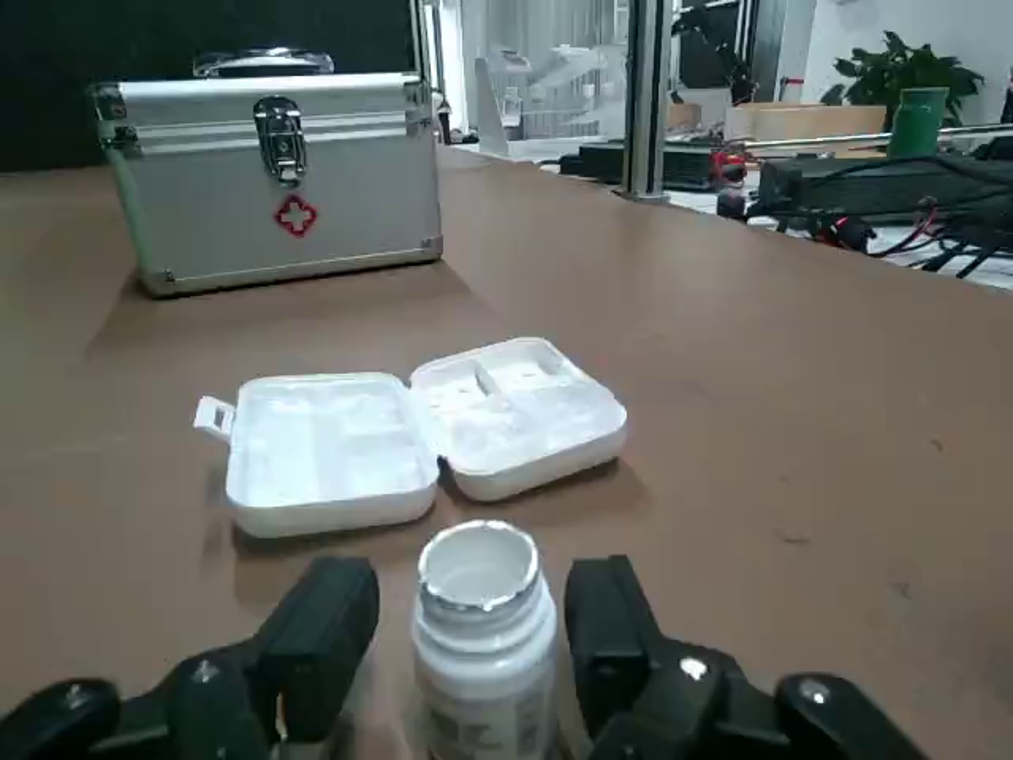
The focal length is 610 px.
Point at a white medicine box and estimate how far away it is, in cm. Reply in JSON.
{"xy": [417, 428], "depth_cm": 26.4}
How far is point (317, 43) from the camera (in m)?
1.583
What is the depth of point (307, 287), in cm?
51.0
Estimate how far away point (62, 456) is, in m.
0.280
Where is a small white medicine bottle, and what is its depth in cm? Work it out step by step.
Location: (481, 640)
Opposite edges: (413, 639), (556, 639)
Size in the image = 556 − 413 = 143 px
True size ≈ 3.1 cm
Depth = focal length × true size / size in the image = 610 × 3.1 / 143 = 13.2 cm
